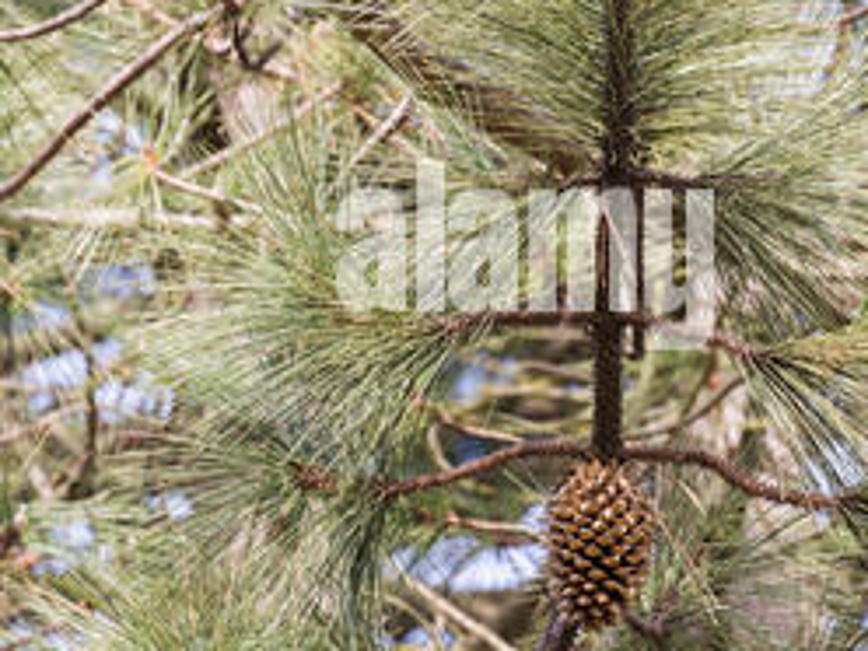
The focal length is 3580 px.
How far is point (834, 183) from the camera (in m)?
2.570
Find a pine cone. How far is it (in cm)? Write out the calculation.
Location: (596, 544)
Opposite edges: (589, 628), (603, 463)
Apparent size = √((603 − 589)² + (628 − 463)²) = 166 px
Actual size ≈ 11.8 cm
Depth = focal length × actual size ÷ apparent size = 3580 × 11.8 ÷ 166 = 254.5 cm
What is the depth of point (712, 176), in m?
2.576
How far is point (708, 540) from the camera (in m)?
2.900
